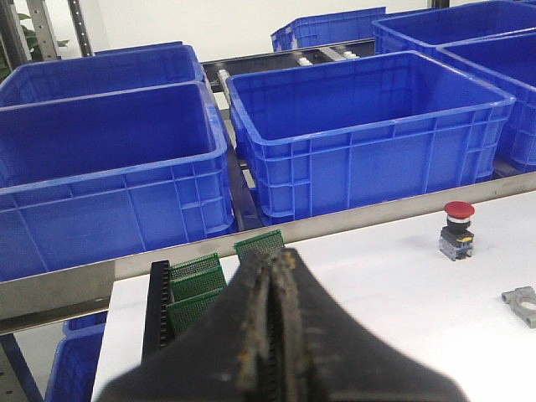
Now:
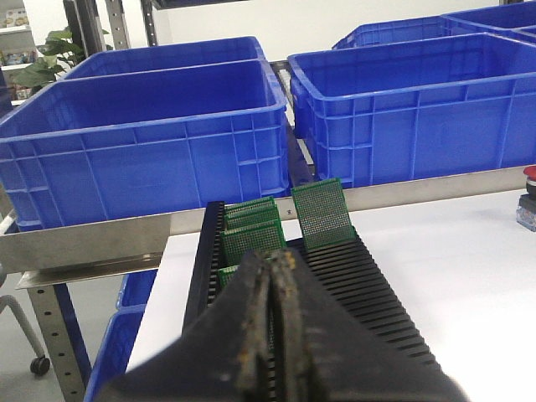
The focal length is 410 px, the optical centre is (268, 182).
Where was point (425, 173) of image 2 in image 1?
[359, 201]
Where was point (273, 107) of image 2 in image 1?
[213, 154]
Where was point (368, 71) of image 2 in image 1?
[305, 90]
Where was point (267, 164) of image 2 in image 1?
[210, 205]
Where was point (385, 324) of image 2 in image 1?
hidden
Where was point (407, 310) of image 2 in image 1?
hidden
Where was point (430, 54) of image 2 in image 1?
[362, 72]
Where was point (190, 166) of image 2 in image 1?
[132, 213]
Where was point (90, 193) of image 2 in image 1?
[27, 247]
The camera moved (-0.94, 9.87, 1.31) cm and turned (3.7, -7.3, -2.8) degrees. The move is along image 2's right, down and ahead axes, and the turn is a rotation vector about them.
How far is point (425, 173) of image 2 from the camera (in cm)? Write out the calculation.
In image 1: (359, 201)
Lens distortion: small
With the camera's turn undone = (359, 201) rotated by (-3.7, 7.3, 2.8) degrees = (415, 235)
Shift in y = 235 - 173 = 62 px
Pixels from centre = 235 - 182 = 53 px
Depth = (focal length * move down - pixels from centre * move ahead) / shift = (410 * 9.87 - 53 * 1.31) / 62 = (4046.7 - 69.43) / 62 = 3977.27 / 62 = 64.1 cm
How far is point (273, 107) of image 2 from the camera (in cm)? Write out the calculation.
In image 1: (213, 154)
Lens distortion: small
With the camera's turn undone = (213, 154) rotated by (-3.7, 7.3, 2.8) degrees = (266, 179)
Shift in y = 179 - 107 = 72 px
Pixels from centre = 179 - 182 = -3 px
Depth = (focal length * move down - pixels from centre * move ahead) / shift = (410 * 9.87 - (-3) * 1.31) / 72 = (4046.7 - (-3.93)) / 72 = 4050.63 / 72 = 56.3 cm
